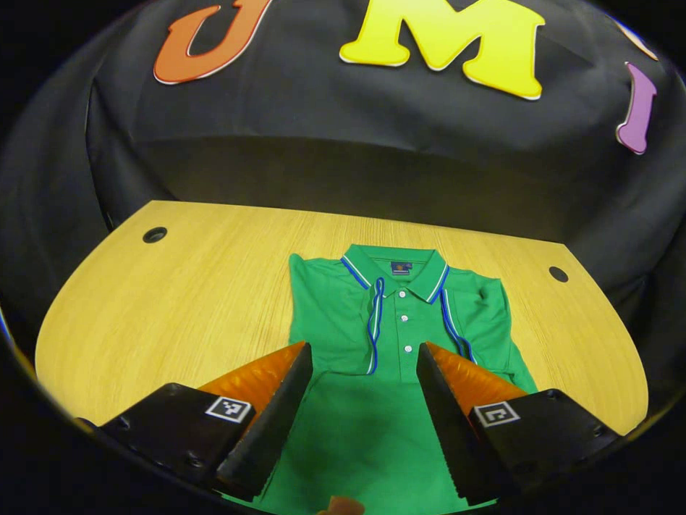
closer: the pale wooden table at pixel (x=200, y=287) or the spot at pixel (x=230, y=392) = The spot at pixel (x=230, y=392).
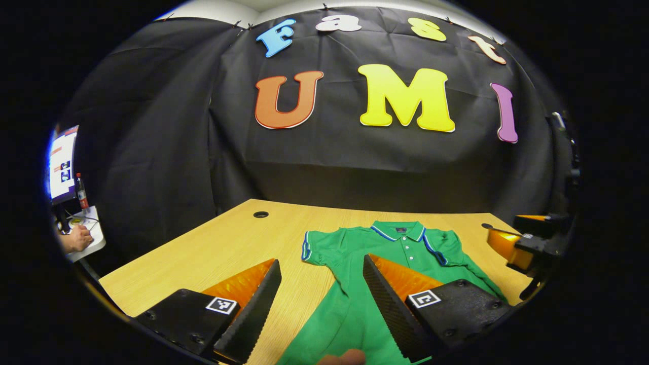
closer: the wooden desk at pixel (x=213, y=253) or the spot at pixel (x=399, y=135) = The wooden desk at pixel (x=213, y=253).
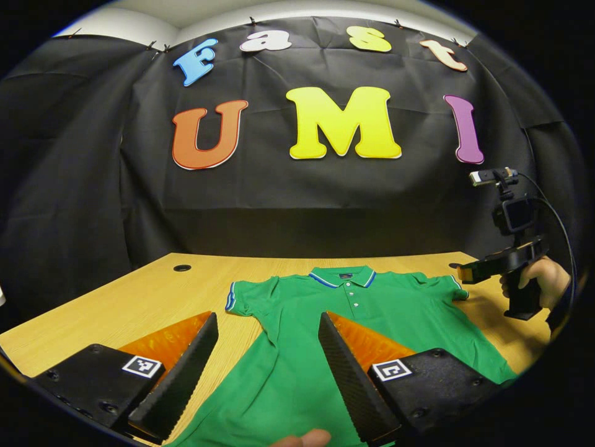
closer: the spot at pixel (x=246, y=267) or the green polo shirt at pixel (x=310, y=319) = The green polo shirt at pixel (x=310, y=319).
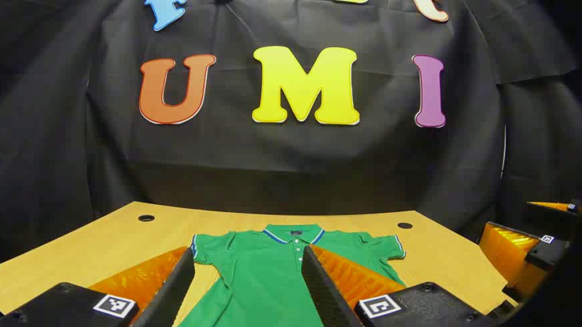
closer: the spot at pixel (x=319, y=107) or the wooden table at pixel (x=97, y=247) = The wooden table at pixel (x=97, y=247).
